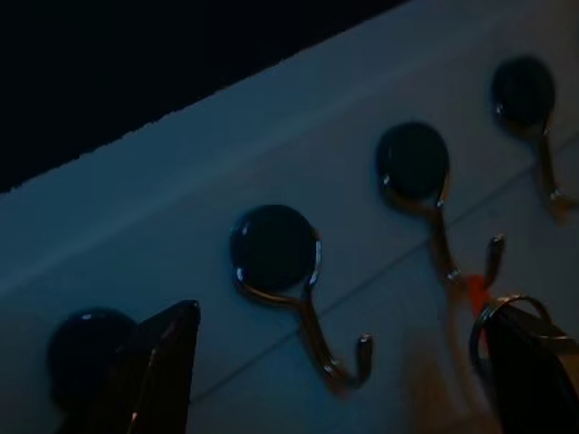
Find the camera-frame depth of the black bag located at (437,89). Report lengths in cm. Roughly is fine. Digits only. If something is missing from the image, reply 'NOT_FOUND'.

NOT_FOUND

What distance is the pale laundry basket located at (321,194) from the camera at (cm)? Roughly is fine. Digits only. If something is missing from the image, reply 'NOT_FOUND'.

NOT_FOUND

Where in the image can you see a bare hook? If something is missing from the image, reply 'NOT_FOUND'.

(308,296)

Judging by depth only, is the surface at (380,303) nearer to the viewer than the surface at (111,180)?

Nope.

